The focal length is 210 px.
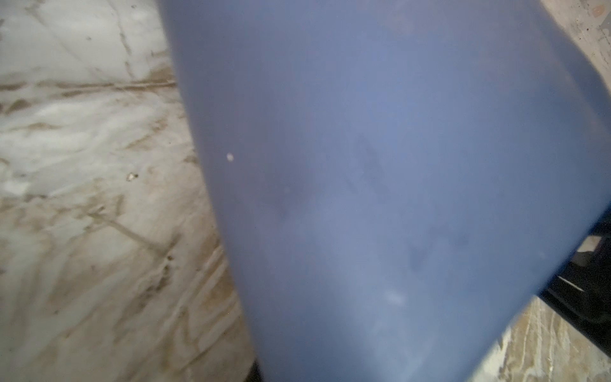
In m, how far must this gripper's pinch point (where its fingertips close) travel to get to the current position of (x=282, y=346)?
0.02

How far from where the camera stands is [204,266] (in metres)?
0.10

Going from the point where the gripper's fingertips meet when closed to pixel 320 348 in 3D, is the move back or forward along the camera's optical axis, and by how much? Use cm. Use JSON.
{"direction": "back", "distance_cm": 2.4}

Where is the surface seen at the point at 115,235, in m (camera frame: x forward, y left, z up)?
(0.088, 0.077, -0.013)

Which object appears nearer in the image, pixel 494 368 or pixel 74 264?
pixel 74 264

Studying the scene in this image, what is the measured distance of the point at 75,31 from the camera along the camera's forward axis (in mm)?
102

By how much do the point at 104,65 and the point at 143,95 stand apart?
0.82 inches

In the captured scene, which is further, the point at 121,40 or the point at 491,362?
the point at 491,362

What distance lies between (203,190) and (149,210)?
0.076 ft

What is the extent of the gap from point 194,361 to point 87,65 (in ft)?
0.44

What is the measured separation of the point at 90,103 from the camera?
0.10 metres

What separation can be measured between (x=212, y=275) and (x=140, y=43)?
11.7 centimetres

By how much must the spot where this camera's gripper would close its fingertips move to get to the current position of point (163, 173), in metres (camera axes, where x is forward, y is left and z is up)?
(0.005, 0.064, 0.063)

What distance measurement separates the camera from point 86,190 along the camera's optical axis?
89 millimetres

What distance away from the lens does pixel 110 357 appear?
7.9 centimetres

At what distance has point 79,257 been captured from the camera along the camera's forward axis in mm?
83

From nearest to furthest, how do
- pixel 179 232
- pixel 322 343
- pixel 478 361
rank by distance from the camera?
pixel 322 343 < pixel 179 232 < pixel 478 361

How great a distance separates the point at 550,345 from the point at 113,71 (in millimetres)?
315

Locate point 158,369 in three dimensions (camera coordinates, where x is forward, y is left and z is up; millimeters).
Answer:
(82, 56, -61)

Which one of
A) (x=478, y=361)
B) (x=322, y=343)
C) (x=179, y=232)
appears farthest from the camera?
(x=478, y=361)

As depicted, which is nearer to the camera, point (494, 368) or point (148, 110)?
point (148, 110)

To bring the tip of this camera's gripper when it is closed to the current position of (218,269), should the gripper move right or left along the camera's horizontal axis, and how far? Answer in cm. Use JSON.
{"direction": "left", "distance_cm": 3.7}

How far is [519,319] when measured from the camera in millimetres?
149

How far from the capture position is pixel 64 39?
10.0cm

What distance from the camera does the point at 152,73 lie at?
109 mm

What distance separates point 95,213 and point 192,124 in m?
0.06

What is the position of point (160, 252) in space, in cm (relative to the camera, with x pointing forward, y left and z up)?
(9.2, 6.1, -2.0)
